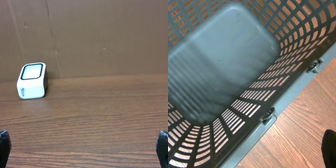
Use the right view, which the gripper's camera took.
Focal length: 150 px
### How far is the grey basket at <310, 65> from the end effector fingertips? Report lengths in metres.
0.181 m

